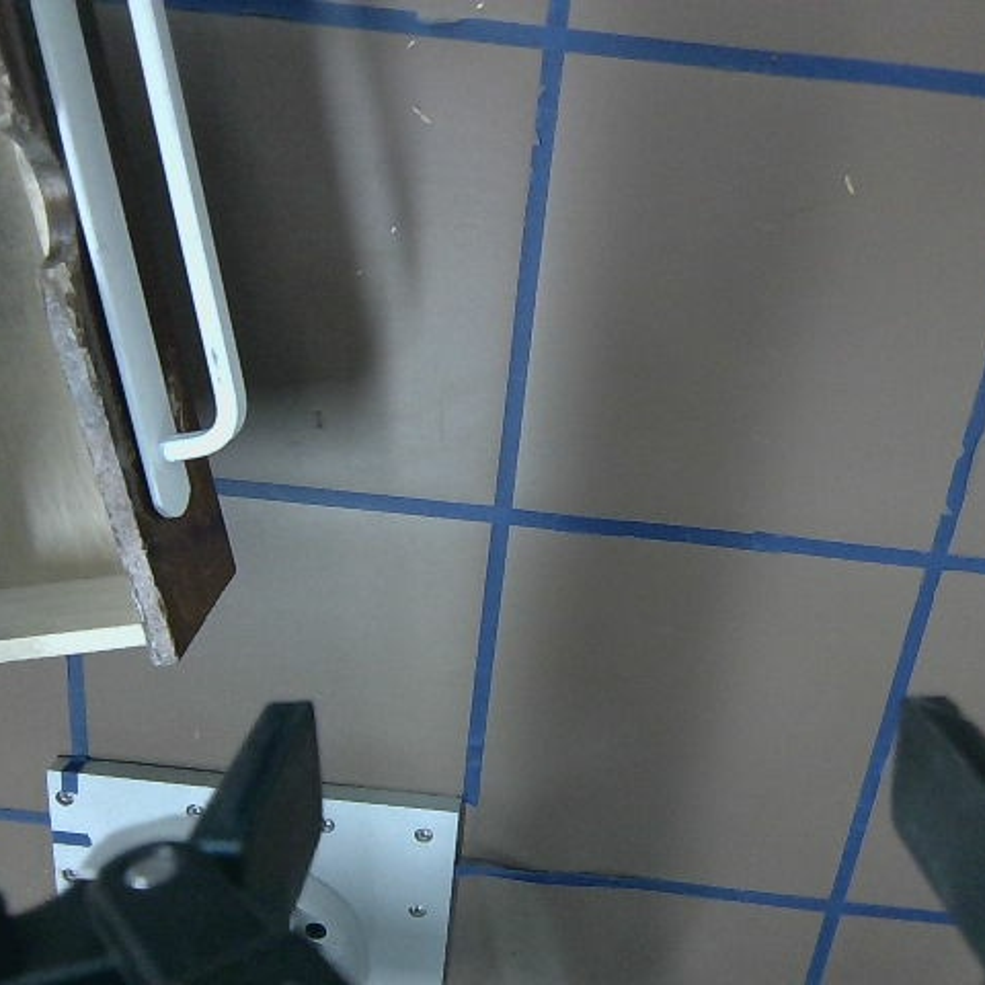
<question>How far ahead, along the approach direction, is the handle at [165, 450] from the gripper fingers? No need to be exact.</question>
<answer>Along the tool axis, the handle at [165, 450] sits beyond the tool tip by 0.17 m.</answer>
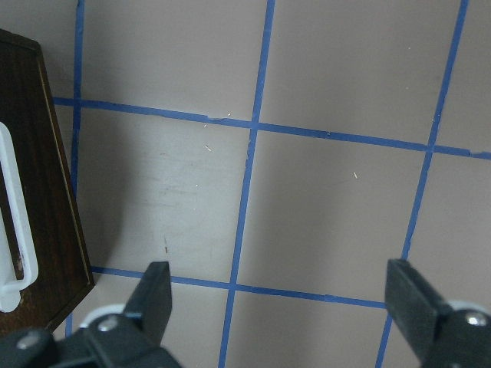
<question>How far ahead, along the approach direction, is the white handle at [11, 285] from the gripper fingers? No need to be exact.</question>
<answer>Along the tool axis, the white handle at [11, 285] sits beyond the tool tip by 0.16 m.</answer>
